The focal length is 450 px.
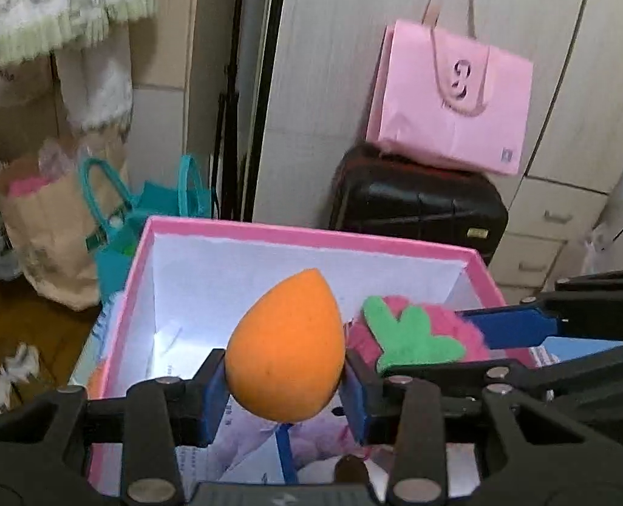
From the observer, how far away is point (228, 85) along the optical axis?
3.732 feet

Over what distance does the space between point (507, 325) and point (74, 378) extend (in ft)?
1.36

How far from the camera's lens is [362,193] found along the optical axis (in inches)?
33.85

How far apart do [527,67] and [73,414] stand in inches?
39.06

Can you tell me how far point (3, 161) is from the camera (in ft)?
3.35

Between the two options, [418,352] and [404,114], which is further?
[404,114]

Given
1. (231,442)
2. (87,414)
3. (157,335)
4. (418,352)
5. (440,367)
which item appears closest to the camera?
(87,414)

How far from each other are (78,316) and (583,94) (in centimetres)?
142.2

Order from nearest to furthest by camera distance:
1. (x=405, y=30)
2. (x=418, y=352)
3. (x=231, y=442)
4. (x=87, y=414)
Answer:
1. (x=87, y=414)
2. (x=418, y=352)
3. (x=231, y=442)
4. (x=405, y=30)

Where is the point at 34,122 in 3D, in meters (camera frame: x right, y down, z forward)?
(-0.717, -0.344, 0.991)

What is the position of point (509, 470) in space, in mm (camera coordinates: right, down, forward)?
(32, 35, 62)

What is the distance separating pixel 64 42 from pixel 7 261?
57.7 cm

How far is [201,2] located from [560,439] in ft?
3.55

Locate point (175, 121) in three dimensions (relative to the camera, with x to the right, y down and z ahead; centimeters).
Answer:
(-34.0, -33.3, 107.3)

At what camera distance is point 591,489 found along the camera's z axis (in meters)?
0.05

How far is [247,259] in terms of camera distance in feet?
0.88

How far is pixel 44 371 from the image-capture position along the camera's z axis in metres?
0.91

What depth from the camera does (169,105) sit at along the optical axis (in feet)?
3.43

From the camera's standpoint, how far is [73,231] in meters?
0.83

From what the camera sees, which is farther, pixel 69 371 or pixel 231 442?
pixel 69 371

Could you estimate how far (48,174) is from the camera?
0.85 metres

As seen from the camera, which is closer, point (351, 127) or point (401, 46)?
point (401, 46)

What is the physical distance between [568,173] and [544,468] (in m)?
1.25
